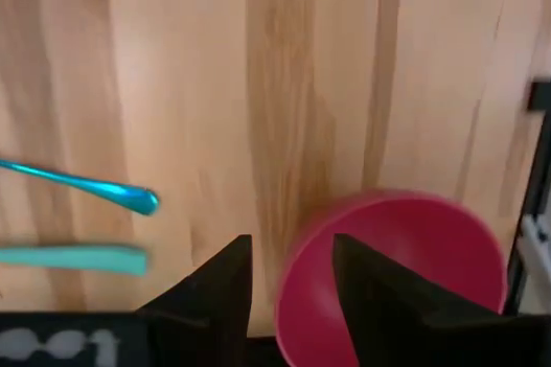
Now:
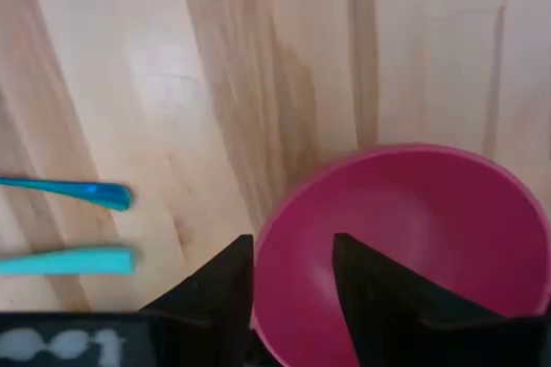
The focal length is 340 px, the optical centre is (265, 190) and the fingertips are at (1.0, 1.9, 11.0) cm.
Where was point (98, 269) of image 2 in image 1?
[107, 268]
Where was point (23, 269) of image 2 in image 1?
[25, 259]
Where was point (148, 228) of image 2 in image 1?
[165, 234]
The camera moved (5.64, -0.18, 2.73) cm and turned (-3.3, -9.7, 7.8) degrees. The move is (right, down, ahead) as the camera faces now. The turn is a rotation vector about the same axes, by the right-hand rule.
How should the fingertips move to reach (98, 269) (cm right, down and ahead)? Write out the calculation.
Match in image 1: (107, 268)
Lens distortion: small
With the camera's turn undone = (107, 268) rotated by (3.3, 9.7, -7.8) degrees = (183, 259)
Disparity in x = 183 − 98 = 85 px
Pixels from centre = 183 − 265 = -82 px
Depth = (focal length × move right − pixels from centre × move ahead) ÷ disparity = (340 × 5.64 − (-82) × 2.73) ÷ 85 = (1917.6 − (-223.86)) ÷ 85 = 2141.46 ÷ 85 = 25.2 cm
Right of the camera = (x − centre x) × depth ÷ focal length = (98 − 265) × 25.2 ÷ 340 = -12.4 cm
Down from the camera = (y − centre y) × depth ÷ focal length = (269 − 190) × 25.2 ÷ 340 = 5.9 cm
Offset = (right, down, depth) − fingertips = (-12.4, 5.9, 25.2) − (1.0, 1.9, 11.0) = (-13.4, 4.0, 14.2) cm
Between the fingers? no
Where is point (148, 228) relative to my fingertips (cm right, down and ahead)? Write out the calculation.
Match in image 1: (165, 234)
Lens distortion: small
With the camera's turn undone = (165, 234) rotated by (3.3, 9.7, -7.8) degrees = (231, 222)
Disparity in x = 231 − 148 = 83 px
Pixels from centre = 231 − 265 = -34 px
Depth = (focal length × move right − pixels from centre × move ahead) ÷ disparity = (340 × 5.64 − (-34) × 2.73) ÷ 83 = (1917.6 − (-92.82)) ÷ 83 = 2010.42 ÷ 83 = 24.2 cm
Right of the camera = (x − centre x) × depth ÷ focal length = (148 − 265) × 24.2 ÷ 340 = -8.3 cm
Down from the camera = (y − centre y) × depth ÷ focal length = (228 − 190) × 24.2 ÷ 340 = 2.7 cm
Offset = (right, down, depth) − fingertips = (-8.3, 2.7, 24.2) − (1.0, 1.9, 11.0) = (-9.3, 0.8, 13.2) cm
Between the fingers? no
